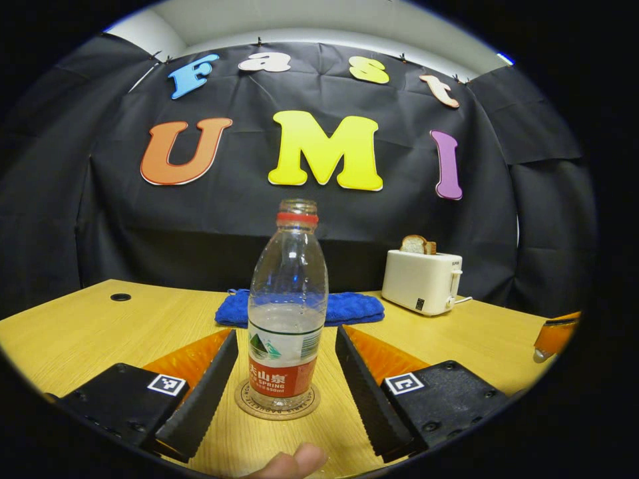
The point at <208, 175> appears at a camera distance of 47.6 centimetres.
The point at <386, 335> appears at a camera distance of 32.7 centimetres.
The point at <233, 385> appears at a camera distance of 16.3 centimetres.
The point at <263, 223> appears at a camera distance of 51.1 centimetres.
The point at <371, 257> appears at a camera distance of 59.5 centimetres.
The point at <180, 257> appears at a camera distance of 45.9 centimetres.
